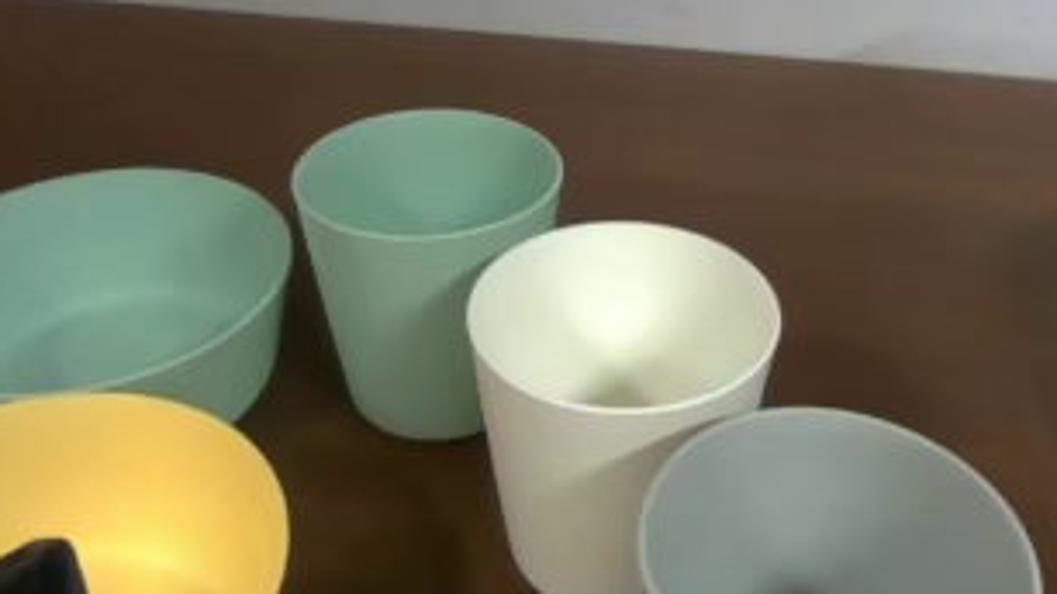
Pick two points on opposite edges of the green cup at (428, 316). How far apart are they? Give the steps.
Actual span ≈ 10.3 cm
Opposite edges: (428, 112), (428, 436)
Span in pixels = 436 - 112 = 324 px
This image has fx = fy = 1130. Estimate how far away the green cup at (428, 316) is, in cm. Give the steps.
Depth = focal length × actual span / span in pixels = 1130 × 10.3 / 324 = 35.9 cm
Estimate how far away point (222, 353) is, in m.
0.322
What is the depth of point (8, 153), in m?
0.496
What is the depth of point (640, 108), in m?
0.560
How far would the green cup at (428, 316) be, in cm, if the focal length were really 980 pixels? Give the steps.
Depth = focal length × actual span / span in pixels = 980 × 10.3 / 324 = 31.2 cm
